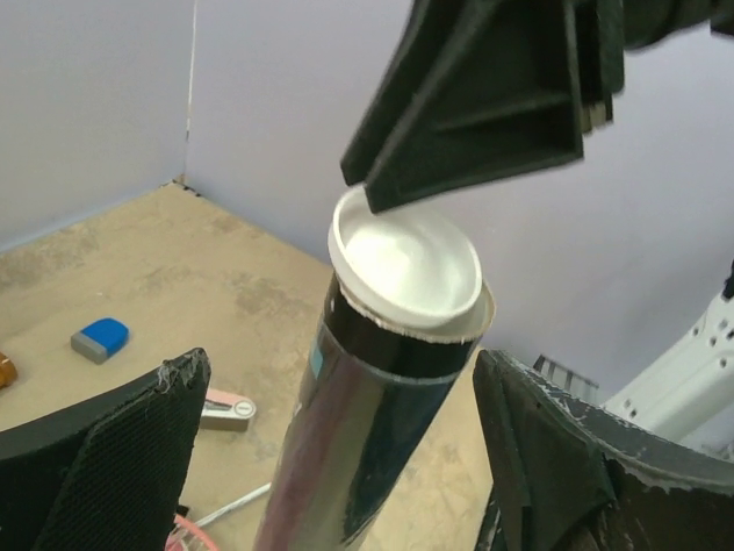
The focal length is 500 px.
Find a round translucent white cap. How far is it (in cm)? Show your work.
Pixel: (403, 255)
Edge pixels: (329, 240), (480, 285)
Size in the image = sqrt((480 - 329)**2 + (285 - 240)**2) = 158 px
Physical size ~ 6.2 cm
Depth = focal length * physical size / size in the image = 500 * 6.2 / 158 = 19.6 cm
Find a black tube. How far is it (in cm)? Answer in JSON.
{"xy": [380, 376], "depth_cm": 19.0}
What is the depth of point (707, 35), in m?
0.540
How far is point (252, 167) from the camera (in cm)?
88.4
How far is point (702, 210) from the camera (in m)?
0.616
